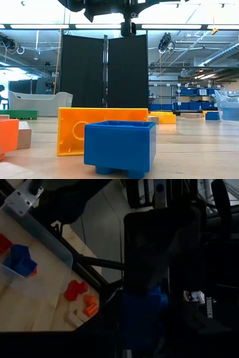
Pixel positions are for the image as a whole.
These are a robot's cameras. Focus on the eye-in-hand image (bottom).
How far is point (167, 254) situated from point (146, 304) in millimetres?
38

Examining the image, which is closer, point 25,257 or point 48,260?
point 25,257

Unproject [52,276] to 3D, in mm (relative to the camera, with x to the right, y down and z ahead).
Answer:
(-195, 24, 481)

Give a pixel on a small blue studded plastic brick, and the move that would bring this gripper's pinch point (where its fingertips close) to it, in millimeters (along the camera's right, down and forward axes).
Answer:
(143, 309), offset (-4, 1, -26)

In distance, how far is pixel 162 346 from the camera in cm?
8.9

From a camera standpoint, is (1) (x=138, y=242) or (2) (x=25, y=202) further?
(2) (x=25, y=202)

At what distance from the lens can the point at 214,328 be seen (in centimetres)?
5.6

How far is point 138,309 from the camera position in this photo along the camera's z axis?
8.3cm

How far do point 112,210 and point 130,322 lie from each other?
3374 mm

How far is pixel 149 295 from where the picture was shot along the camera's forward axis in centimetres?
8.2

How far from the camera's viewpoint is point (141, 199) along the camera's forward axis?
0.148 metres

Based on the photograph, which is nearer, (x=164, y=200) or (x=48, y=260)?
(x=164, y=200)

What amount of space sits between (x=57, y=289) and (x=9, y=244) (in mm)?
174

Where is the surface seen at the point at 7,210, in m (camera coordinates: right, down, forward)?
(-0.279, -0.145, 0.416)

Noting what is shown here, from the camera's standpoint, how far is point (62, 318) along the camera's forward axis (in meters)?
0.455

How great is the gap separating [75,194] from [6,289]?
265 mm

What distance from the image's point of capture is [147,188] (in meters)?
0.145

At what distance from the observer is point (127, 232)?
133mm
